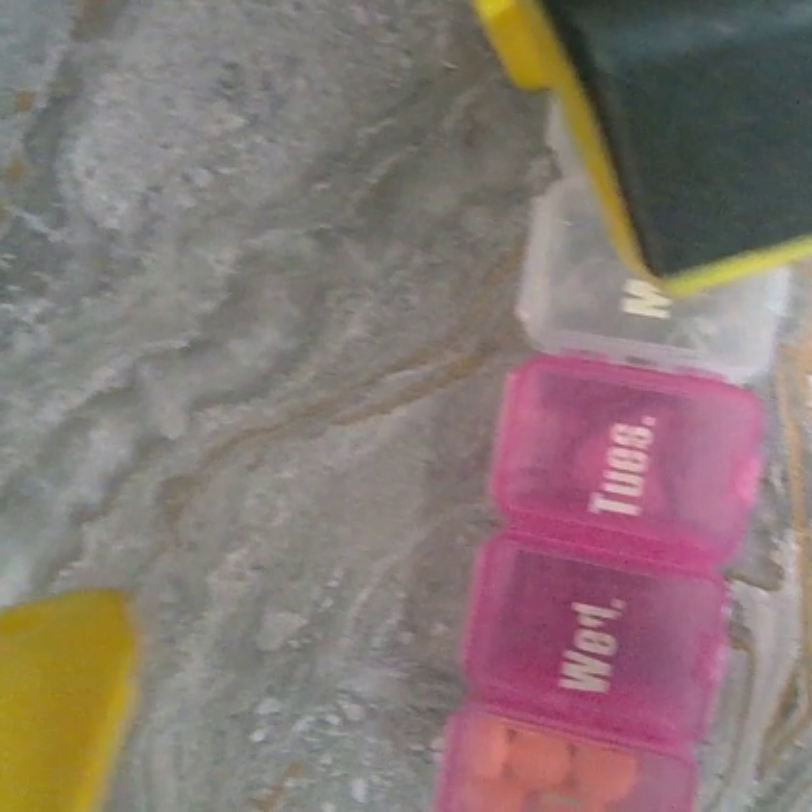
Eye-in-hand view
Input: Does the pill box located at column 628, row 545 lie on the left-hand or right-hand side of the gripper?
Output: right
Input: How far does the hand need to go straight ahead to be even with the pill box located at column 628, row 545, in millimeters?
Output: 26
